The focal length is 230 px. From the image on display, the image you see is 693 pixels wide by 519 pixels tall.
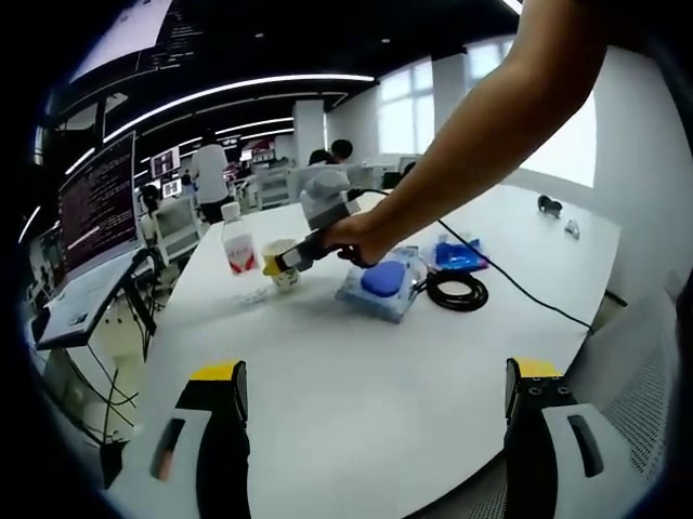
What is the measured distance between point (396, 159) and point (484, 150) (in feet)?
13.865

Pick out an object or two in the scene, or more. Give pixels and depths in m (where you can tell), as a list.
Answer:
- black rubbery cable coil (456, 291)
- blue box (380, 287): 0.391 m
- white table (356, 377): 0.244 m

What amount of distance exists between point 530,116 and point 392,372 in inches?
12.38

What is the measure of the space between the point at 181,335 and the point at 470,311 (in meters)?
0.494

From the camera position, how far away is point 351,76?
10.865ft

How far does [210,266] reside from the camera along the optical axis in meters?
0.521

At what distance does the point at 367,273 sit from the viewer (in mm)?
429

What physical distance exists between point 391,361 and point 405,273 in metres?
0.205

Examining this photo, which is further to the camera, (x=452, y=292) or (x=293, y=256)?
(x=452, y=292)

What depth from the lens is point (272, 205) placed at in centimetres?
301.6

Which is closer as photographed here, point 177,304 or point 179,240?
point 177,304

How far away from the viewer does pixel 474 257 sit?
1.511 ft

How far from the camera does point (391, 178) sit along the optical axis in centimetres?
290.4

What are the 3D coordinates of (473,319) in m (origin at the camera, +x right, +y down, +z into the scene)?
(0.161, 0.081, 0.319)

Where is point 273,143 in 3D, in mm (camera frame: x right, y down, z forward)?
(-2697, -3509, 5441)

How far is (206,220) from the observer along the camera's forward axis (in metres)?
2.296

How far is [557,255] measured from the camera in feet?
1.598

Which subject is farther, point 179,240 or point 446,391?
point 179,240
